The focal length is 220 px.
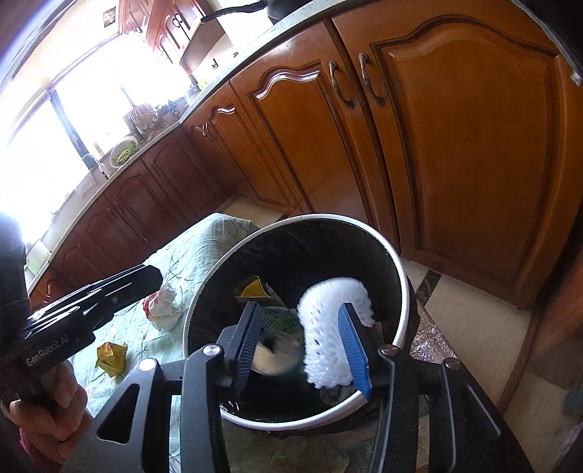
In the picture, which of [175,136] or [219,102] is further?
[175,136]

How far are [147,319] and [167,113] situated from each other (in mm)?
1844

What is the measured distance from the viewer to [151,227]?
4.391 ft

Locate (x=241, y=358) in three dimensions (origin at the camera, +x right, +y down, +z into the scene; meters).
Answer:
(-0.021, 0.042, 0.078)

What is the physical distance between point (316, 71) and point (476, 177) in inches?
15.20

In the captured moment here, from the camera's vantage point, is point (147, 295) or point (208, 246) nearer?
point (147, 295)

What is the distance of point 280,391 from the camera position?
18.0cm

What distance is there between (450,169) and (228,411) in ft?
1.597

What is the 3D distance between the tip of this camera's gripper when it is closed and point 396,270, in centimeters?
7.7

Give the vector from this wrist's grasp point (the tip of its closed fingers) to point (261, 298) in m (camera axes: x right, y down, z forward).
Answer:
(-0.038, 0.014, 0.100)

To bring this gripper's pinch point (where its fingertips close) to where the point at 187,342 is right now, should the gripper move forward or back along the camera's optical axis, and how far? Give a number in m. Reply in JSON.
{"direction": "forward", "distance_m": 0.046}

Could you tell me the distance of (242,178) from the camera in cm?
114.7

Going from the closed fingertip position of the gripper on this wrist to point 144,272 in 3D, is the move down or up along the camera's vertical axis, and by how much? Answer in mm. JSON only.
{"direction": "up", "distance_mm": 21}

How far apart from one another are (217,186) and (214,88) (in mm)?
966

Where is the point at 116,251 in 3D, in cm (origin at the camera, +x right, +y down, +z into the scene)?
(-126.5, 1.6, 120.7)

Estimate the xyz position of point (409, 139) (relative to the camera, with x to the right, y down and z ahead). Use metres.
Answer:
(0.224, -0.218, 0.364)

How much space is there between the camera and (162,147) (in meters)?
1.201

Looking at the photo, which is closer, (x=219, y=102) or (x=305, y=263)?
(x=305, y=263)

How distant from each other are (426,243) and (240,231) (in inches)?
18.94

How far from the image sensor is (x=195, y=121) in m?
1.014

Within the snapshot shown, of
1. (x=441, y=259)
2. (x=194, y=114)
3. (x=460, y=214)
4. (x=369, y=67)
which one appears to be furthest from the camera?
(x=194, y=114)

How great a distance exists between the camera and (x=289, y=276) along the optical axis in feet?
0.881

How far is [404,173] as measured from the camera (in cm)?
43.8

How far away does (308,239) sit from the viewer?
242mm

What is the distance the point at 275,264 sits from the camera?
0.852 feet

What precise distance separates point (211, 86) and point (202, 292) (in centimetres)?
80.6

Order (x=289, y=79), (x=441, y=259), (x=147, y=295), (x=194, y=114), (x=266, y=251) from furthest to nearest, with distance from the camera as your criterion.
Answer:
1. (x=194, y=114)
2. (x=441, y=259)
3. (x=289, y=79)
4. (x=266, y=251)
5. (x=147, y=295)
